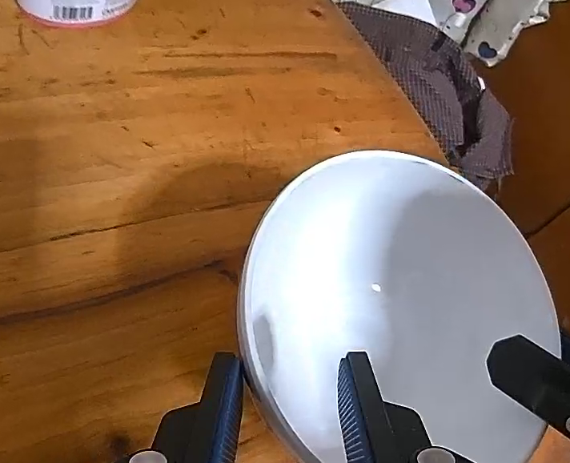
### Quick one: the spot at (531, 227) or the spot at (479, 187), which is farther out from the camera?
spot at (531, 227)

### If you stretched a string from the spot at (531, 227) straight to the spot at (482, 354), how long would it be, in cm? Number only.
89.2

### Could you work out the distance between the spot at (479, 187) and the spot at (101, 436), in cm? Number only.
68.0

### Give me the range from the camera to the spot at (506, 297). Give it in cm. Number only.
16.1

### Based on this photo, what's the distance between the spot at (289, 285) and the spot at (264, 189), in cm? Number only.
11.6

